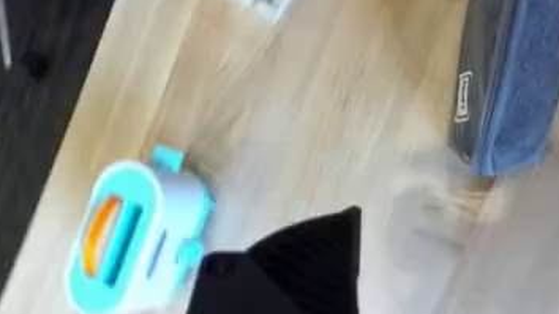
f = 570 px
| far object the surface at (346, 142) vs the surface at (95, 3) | the surface at (95, 3) |
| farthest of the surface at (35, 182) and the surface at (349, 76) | the surface at (35, 182) |
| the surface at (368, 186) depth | 0.498 m |
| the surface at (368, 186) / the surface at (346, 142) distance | 0.044 m |
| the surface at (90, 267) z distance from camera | 0.488 m |
